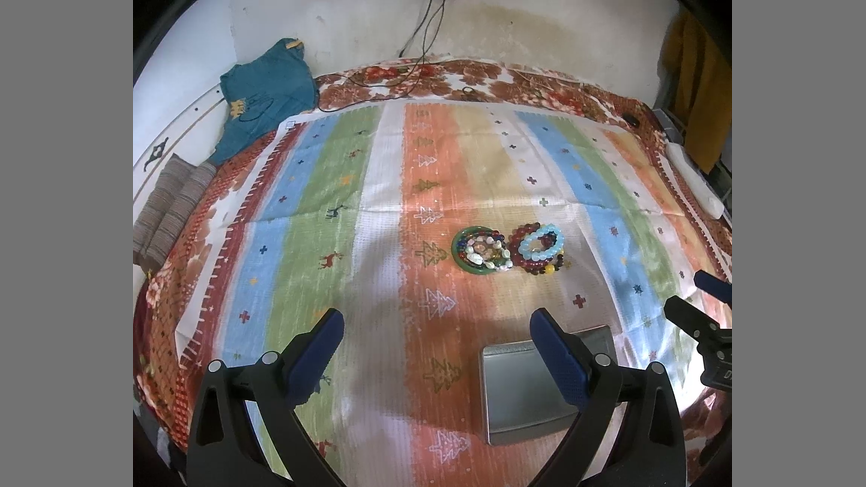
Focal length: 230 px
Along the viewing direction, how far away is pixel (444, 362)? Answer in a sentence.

Pixel (444, 362) sits 223 mm from the camera.

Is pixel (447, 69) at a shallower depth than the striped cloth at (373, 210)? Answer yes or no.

No.

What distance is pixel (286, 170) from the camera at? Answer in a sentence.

Pixel (286, 170) has a depth from the camera of 407 mm.

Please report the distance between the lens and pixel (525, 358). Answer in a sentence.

Pixel (525, 358) has a depth from the camera of 221 mm.

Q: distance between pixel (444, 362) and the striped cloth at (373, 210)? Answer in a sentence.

The distance from pixel (444, 362) to the striped cloth at (373, 210) is 236 mm.

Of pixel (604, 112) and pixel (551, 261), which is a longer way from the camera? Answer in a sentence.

Comparing how far pixel (604, 112) and pixel (551, 261) are from the camera, the farther is pixel (604, 112).

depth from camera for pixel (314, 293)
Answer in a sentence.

Pixel (314, 293) lies at roughly 261 mm from the camera.

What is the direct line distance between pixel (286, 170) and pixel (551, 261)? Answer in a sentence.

Taking depth into account, pixel (286, 170) and pixel (551, 261) are 538 mm apart.

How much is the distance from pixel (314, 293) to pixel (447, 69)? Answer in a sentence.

The segment joining pixel (314, 293) and pixel (447, 69) has a length of 860 mm.

